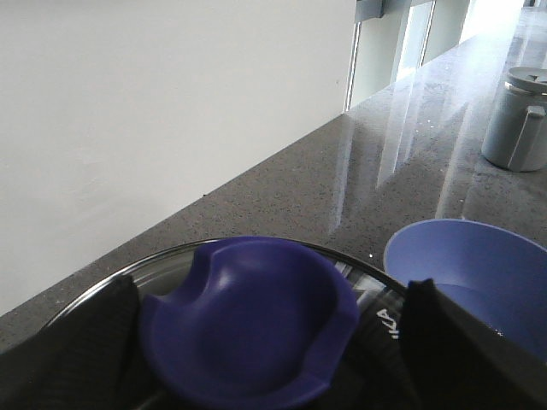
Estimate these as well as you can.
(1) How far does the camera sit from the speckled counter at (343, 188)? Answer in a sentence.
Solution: Looking through the camera, the speckled counter at (343, 188) is about 54.4 cm away.
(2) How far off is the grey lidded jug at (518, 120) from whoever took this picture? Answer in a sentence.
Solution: The depth of the grey lidded jug at (518, 120) is 55.8 cm.
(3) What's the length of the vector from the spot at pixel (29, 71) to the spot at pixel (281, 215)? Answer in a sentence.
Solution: The spot at pixel (29, 71) and the spot at pixel (281, 215) are 28.6 cm apart.
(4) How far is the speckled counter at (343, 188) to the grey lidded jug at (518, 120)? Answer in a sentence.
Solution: Going straight from the speckled counter at (343, 188) to the grey lidded jug at (518, 120) covers 24.8 cm.
